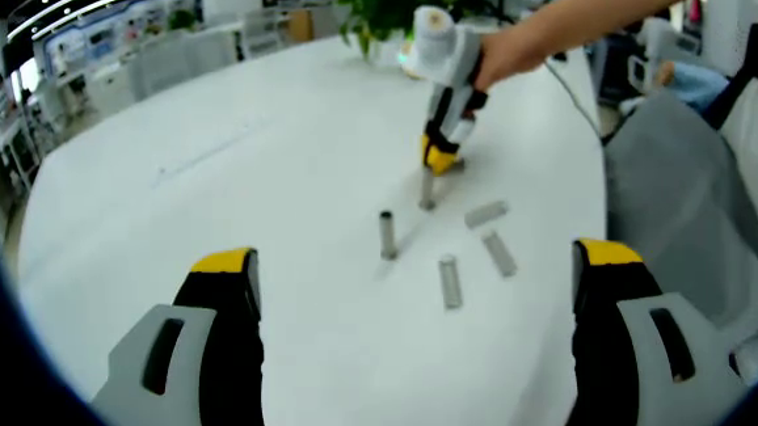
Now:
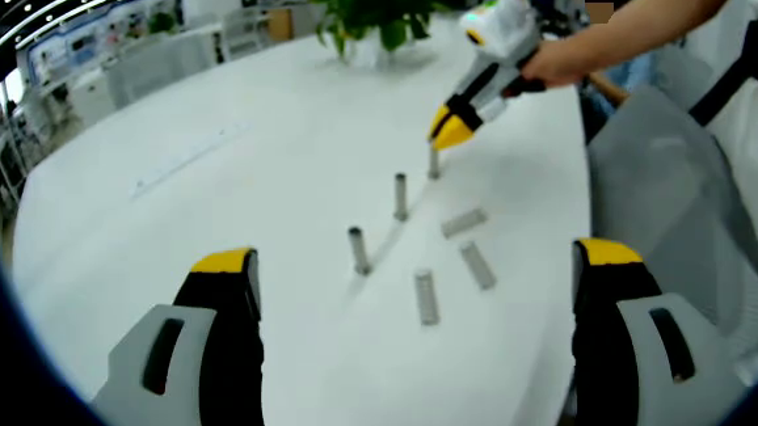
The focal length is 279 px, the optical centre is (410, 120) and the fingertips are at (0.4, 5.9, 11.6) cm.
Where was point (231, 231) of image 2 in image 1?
[249, 223]
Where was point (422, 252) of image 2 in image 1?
[446, 240]
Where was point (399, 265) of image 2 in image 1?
[424, 252]
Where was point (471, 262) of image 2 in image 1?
[493, 251]
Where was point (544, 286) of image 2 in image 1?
[560, 275]
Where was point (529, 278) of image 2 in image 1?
[547, 267]
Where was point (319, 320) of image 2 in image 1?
[342, 304]
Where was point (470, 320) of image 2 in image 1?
[491, 305]
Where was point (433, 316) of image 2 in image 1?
[456, 301]
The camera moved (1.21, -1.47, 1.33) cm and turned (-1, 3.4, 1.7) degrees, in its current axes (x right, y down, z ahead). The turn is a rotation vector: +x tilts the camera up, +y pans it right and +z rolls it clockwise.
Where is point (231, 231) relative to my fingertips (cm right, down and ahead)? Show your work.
Match in image 1: (249, 223)
Lens distortion: too large to triangulate
Depth by eye: about 25.1 cm
Right of the camera: about -20.3 cm
Down from the camera: about 12.6 cm
From the fingertips = (right, down, depth) - fingertips = (-20.3, 12.6, 25.1) - (0.4, 5.9, 11.6) = (-20.7, 6.7, 13.5) cm
Is that point where the fingertips would close? no
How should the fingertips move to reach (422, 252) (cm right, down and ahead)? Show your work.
Match in image 1: (446, 240)
Lens distortion: too large to triangulate
Depth by eye: about 25.1 cm
Right of the camera: about 1.2 cm
Down from the camera: about 12.9 cm
From the fingertips = (right, down, depth) - fingertips = (1.2, 12.9, 25.1) - (0.4, 5.9, 11.6) = (0.8, 7.0, 13.5) cm
Is that point where the fingertips would close? no
